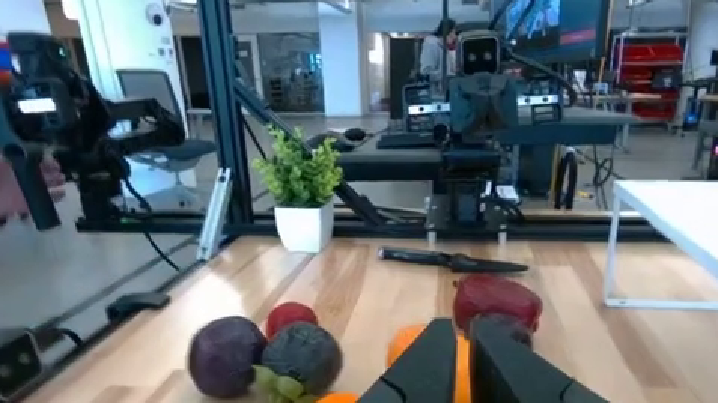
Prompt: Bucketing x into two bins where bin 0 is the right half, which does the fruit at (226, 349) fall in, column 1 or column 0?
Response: column 1

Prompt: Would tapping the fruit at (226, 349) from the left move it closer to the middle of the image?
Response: yes

